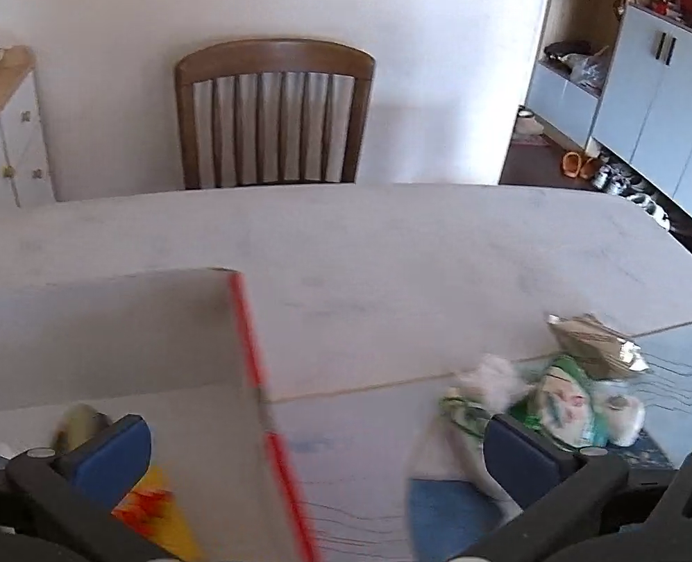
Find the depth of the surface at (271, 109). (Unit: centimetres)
~114.5 centimetres
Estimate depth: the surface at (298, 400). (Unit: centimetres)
~37.7 centimetres
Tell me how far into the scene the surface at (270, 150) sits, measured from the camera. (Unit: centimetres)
~120.2 centimetres
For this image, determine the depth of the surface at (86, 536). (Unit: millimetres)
~60 millimetres
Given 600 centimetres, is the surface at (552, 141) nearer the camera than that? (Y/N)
Y
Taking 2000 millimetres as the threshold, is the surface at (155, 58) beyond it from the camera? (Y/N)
N
